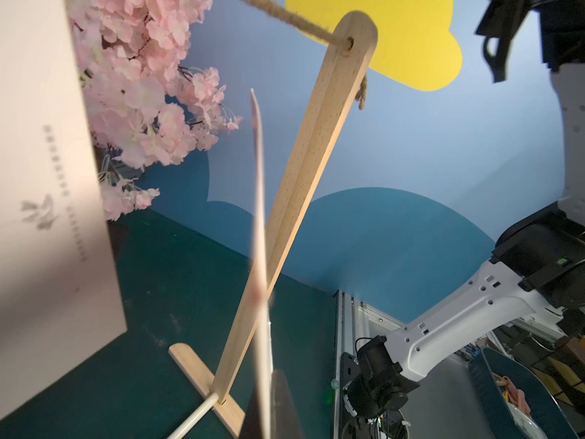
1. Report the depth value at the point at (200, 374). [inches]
14.6 inches
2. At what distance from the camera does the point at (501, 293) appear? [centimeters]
34.4 centimeters
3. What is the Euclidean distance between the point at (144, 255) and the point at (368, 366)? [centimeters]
49.8 centimeters
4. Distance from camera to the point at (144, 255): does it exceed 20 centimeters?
Yep
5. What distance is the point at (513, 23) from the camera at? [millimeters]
193 millimeters
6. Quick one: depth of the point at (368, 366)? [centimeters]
41.8 centimeters
